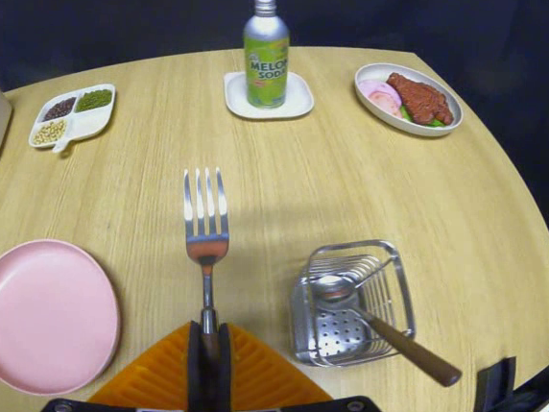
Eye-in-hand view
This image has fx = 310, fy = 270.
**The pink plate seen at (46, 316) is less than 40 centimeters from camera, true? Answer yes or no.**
yes

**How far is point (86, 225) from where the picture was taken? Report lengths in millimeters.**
about 331 millimeters

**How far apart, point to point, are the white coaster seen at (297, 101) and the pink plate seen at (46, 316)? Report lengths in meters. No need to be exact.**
about 0.48 meters

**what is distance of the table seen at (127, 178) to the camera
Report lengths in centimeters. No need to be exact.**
about 38 centimeters

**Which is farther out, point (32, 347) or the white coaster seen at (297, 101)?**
the white coaster seen at (297, 101)

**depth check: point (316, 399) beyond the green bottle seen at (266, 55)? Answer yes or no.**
no

